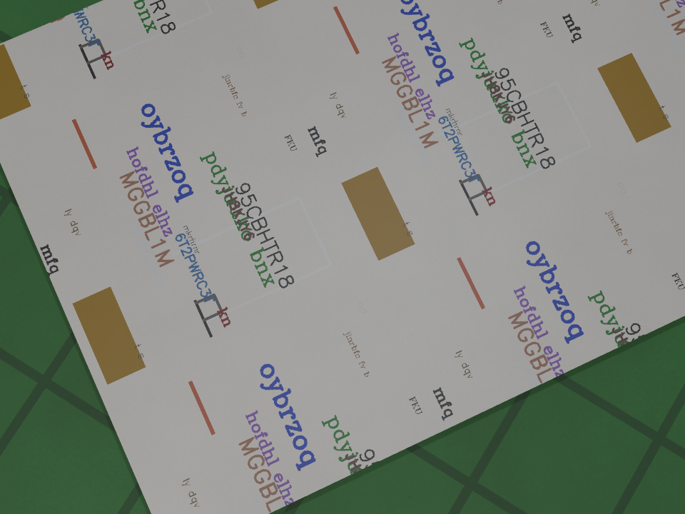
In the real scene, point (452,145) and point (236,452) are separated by 110 mm, point to point.
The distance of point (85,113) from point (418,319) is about 116 mm.
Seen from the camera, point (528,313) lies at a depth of 355 mm.
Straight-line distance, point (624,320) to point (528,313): 28 mm.
